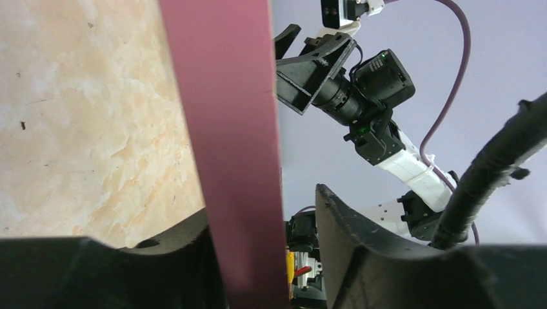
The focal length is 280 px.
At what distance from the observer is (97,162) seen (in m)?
0.20

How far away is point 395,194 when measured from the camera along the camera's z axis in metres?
0.95

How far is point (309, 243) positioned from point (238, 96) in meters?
0.64

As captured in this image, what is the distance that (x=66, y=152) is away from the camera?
17.3 centimetres

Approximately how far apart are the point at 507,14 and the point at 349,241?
95.3 cm

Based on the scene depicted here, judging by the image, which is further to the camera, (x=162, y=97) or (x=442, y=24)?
(x=442, y=24)

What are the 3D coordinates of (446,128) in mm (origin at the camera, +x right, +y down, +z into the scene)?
(514, -80, 846)

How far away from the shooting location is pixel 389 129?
1.448 feet

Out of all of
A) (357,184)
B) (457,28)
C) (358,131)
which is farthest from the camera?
(357,184)

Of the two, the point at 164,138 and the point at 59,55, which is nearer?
the point at 59,55

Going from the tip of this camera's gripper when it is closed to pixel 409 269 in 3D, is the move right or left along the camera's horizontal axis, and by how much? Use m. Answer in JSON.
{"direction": "right", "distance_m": 0.022}

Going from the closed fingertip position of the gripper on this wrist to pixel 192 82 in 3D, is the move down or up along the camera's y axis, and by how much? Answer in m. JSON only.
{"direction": "up", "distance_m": 0.035}

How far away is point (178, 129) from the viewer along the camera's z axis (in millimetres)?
306

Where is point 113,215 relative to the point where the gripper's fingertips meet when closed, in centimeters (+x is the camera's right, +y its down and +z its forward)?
(-12.7, 2.8, 6.4)

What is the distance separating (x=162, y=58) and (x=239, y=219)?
9.70 inches

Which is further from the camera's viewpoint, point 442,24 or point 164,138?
point 442,24

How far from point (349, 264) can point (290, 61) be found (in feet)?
0.84

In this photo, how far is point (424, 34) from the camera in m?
0.77

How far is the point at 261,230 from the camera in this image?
0.08 metres

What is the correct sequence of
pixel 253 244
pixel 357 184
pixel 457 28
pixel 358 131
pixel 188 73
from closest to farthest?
pixel 188 73 → pixel 253 244 → pixel 358 131 → pixel 457 28 → pixel 357 184

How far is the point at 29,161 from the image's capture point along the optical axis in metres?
0.15

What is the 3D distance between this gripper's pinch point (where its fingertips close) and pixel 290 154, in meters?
0.81

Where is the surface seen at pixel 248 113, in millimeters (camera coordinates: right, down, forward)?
(-7, -10, 66)

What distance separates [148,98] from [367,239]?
0.781 feet

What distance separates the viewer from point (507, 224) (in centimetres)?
92.9

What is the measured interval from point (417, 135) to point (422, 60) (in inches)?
8.85

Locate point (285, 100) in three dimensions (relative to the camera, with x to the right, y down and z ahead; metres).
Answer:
(0.008, -0.060, 0.311)
